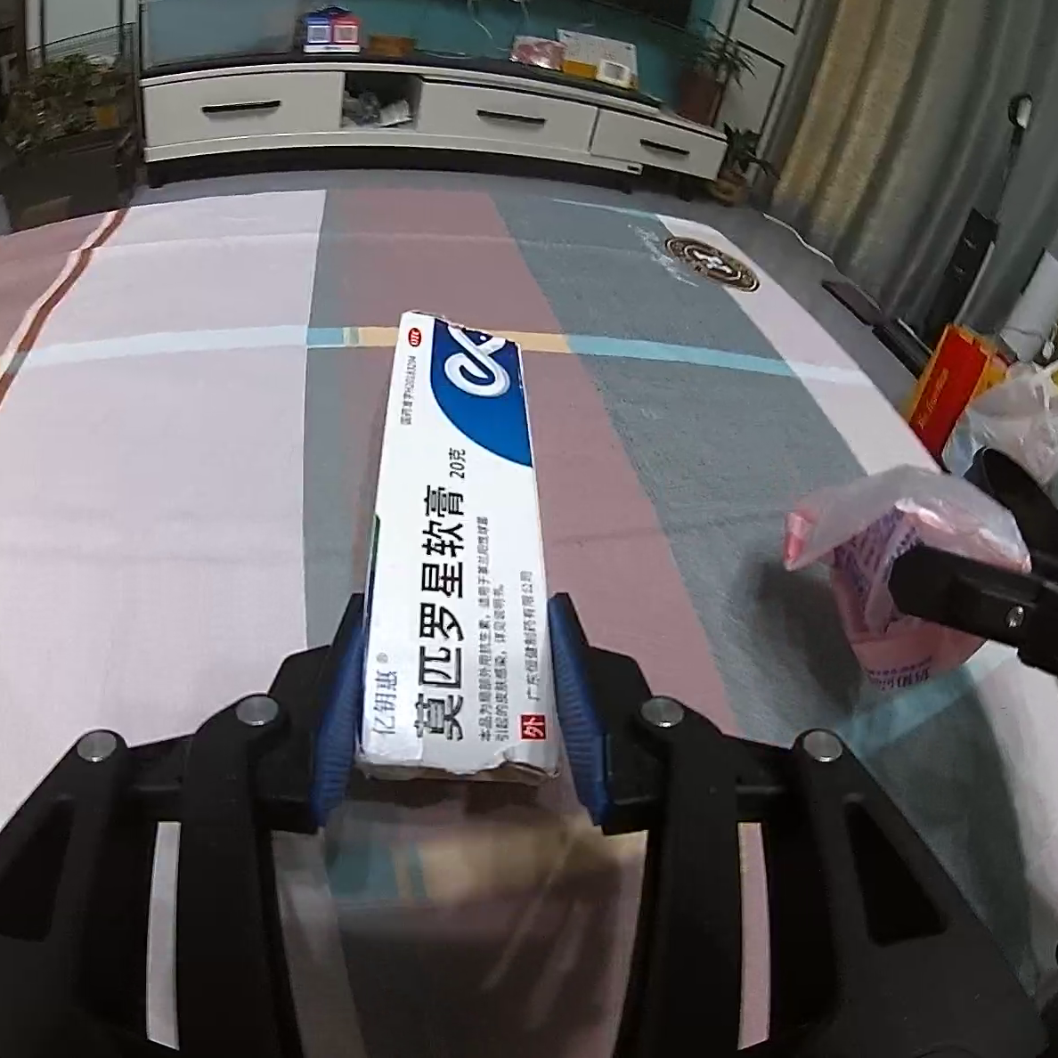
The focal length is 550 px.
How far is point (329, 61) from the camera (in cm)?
121.4
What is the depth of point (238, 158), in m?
1.388
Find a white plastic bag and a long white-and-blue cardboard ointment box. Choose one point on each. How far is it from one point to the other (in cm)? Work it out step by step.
White plastic bag: at (863, 524), depth ≈ 12.0 cm
Long white-and-blue cardboard ointment box: at (458, 698), depth ≈ 10.0 cm
Difference in the image plane ≈ 11.5 cm
Depth difference = 12.0 - 10.0 = 2.0 cm
Straight-line distance = sqrt(difference in the image plane^2 + depth difference^2) = sqrt(11.5^2 + 2.0^2) = 11.7 cm
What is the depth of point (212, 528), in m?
0.164
